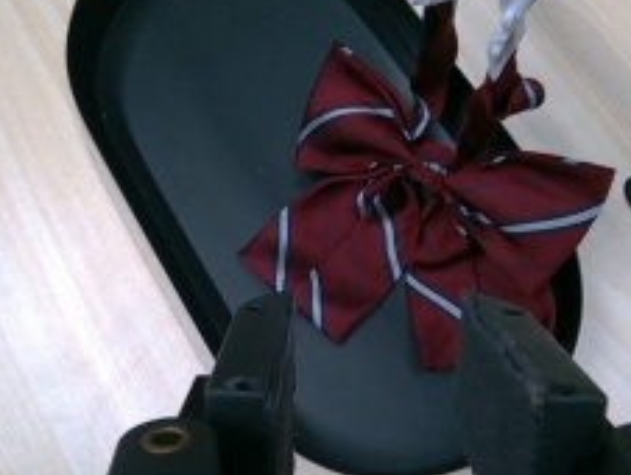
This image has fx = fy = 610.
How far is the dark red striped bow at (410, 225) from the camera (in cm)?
26.2
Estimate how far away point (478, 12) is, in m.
0.303
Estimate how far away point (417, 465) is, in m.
0.263
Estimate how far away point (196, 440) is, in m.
0.070
